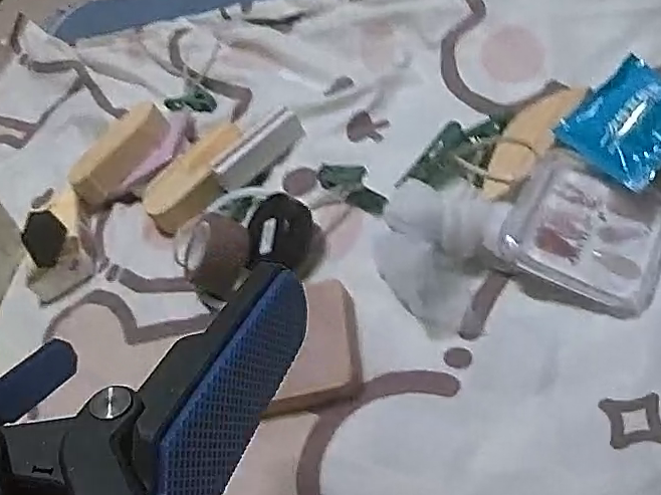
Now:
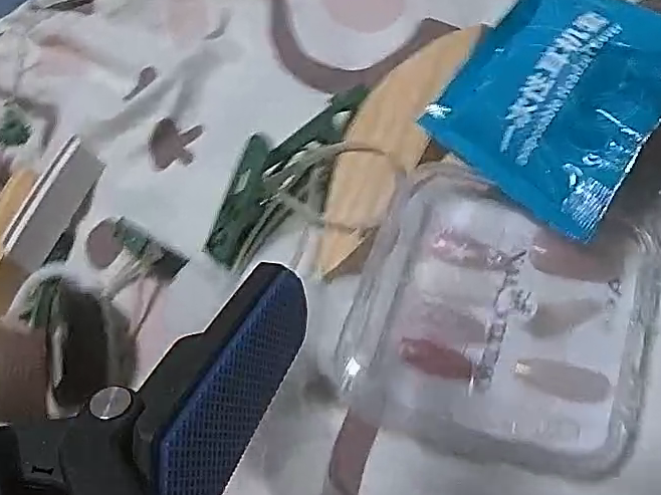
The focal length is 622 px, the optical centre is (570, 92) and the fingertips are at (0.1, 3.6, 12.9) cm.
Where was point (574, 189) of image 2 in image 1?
[636, 168]
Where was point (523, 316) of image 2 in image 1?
[599, 230]
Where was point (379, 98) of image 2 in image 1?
[522, 118]
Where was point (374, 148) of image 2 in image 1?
[520, 141]
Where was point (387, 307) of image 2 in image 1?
[527, 216]
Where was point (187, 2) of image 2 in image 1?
[377, 41]
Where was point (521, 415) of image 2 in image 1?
[594, 276]
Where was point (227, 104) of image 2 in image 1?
[410, 110]
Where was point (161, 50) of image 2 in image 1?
[354, 69]
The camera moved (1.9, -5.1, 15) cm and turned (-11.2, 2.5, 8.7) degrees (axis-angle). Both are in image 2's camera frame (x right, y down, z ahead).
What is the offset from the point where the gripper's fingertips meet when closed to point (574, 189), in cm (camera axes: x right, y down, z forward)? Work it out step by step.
Match in image 1: (636, 168)
Lens distortion: small
Corrected for the turn = (636, 168) rotated by (11.2, -2.5, -8.7) degrees = (610, 38)
Parallax in y = 38 - 189 = -151 px
Pixels from centre = 38 - 92 = -54 px
Depth = (focal length * move down - pixels from centre * move ahead) / parallax = (622 * (-5.1) - (-54) * 15) / (-151) = (-3172.2 - (-810)) / (-151) = -2362.2 / (-151) = 15.6 cm
Right of the camera = (x - centre x) * depth / focal length = (574 - 570) * 15.6 / 622 = 0.1 cm
Down from the camera = (y - centre y) * depth / focal length = (189 - 92) * 15.6 / 622 = 2.4 cm
From the fingertips = (right, down, depth) - fingertips = (0.1, 2.4, 15.6) - (0.1, 3.6, 12.9) = (0.0, -1.2, 2.7) cm
Between the fingers? no
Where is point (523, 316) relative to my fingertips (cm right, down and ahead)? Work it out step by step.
Match in image 1: (599, 230)
Lens distortion: small
Corrected for the turn = (599, 230) rotated by (11.2, -2.5, -8.7) degrees = (582, 103)
Parallax in y = 103 - 316 = -213 px
Pixels from centre = 103 - 92 = 11 px
Depth = (focal length * move down - pixels from centre * move ahead) / parallax = (622 * (-5.1) - 11 * 15) / (-213) = (-3172.2 - 165) / (-213) = -3337.2 / (-213) = 15.7 cm
Right of the camera ~ -1.2 cm
Down from the camera ~ 5.9 cm
From the fingertips = (right, down, depth) - fingertips = (-1.2, 5.9, 15.7) - (0.1, 3.6, 12.9) = (-1.3, 2.3, 2.8) cm
Between the fingers? no
